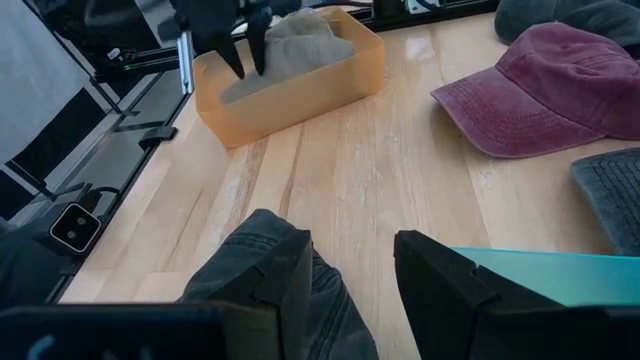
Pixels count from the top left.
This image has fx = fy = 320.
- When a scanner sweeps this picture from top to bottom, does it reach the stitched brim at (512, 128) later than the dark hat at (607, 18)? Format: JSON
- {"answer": "yes"}
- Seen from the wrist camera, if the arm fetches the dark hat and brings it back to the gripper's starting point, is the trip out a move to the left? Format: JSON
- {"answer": "no"}
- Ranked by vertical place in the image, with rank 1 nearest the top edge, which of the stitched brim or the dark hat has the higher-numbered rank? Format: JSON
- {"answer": "the stitched brim"}
